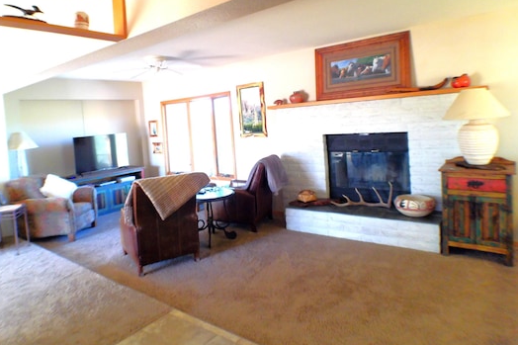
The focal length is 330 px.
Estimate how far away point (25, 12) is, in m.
2.163
